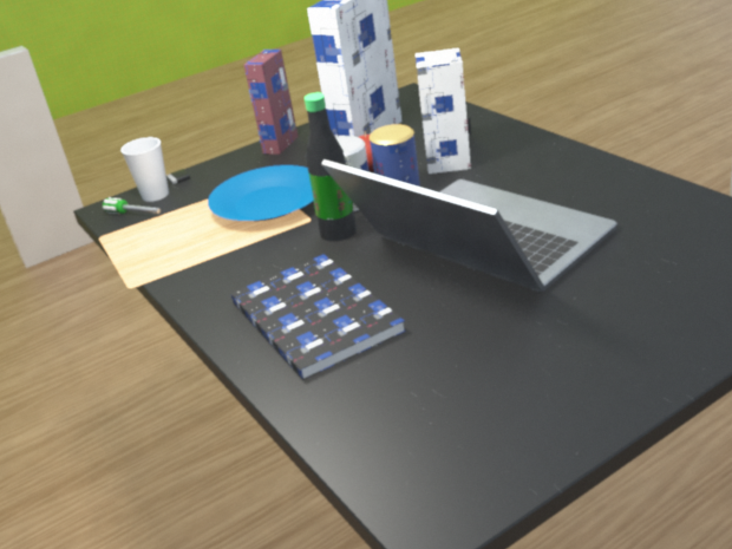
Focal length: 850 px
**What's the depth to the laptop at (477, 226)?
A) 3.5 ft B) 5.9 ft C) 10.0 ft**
A)

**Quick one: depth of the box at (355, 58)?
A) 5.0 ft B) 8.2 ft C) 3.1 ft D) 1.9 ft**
A)

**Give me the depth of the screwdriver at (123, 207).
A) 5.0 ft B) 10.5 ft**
A)

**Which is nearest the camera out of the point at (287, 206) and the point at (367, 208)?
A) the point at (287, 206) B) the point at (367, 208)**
B)

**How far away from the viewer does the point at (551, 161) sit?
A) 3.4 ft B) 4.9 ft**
B)

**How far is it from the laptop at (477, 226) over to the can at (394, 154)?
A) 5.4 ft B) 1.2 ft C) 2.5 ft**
B)

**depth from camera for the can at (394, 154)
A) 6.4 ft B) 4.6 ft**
B)

